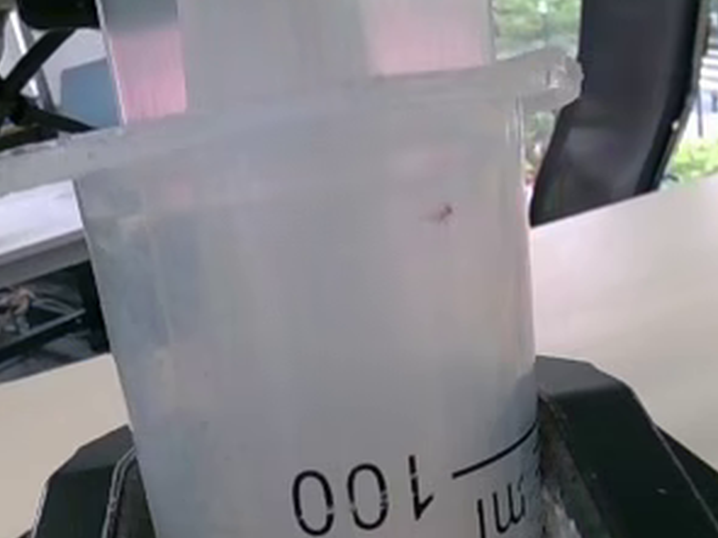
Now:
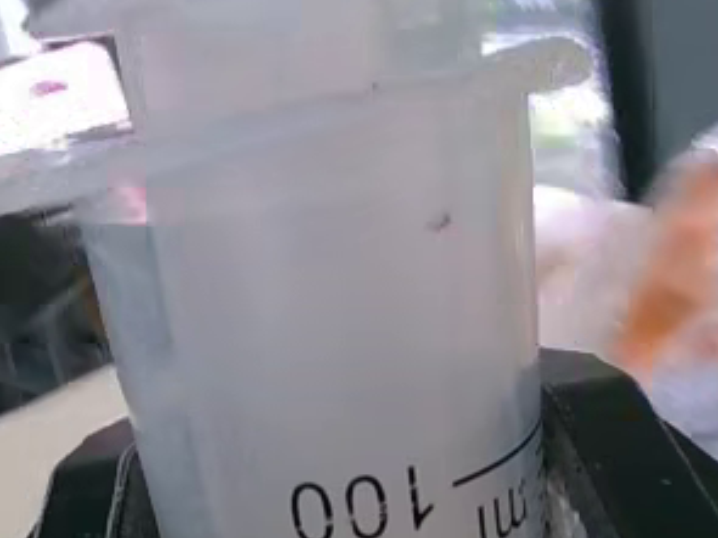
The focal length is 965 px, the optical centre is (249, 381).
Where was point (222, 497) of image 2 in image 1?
moved
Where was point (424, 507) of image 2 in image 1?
moved
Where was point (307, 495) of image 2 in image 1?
moved
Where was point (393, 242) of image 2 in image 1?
moved
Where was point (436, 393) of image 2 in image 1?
moved
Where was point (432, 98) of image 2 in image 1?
moved
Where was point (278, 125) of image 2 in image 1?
moved
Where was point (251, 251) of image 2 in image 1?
moved
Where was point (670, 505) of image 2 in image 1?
on the gripper
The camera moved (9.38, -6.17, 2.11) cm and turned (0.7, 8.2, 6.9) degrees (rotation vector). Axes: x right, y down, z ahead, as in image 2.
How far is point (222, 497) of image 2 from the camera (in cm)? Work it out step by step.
In image 1: it moved, so can't triangulate
Estimated depth ≈ 7.5 cm
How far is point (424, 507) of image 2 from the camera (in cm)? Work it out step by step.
In image 1: it moved, so can't triangulate
Estimated depth ≈ 7.3 cm
